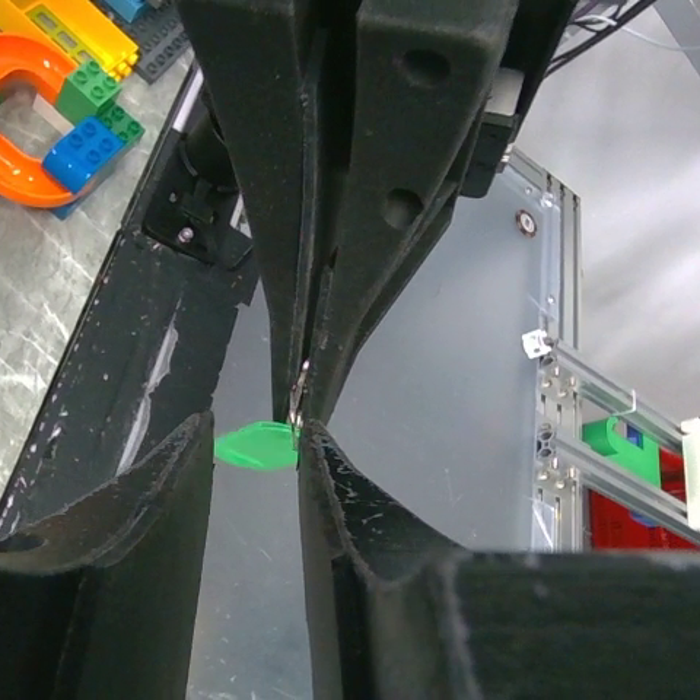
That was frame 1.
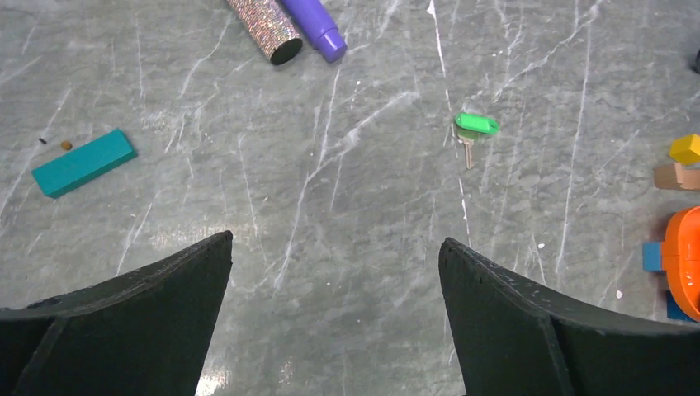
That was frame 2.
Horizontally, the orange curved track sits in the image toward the right.
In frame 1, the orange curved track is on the left.
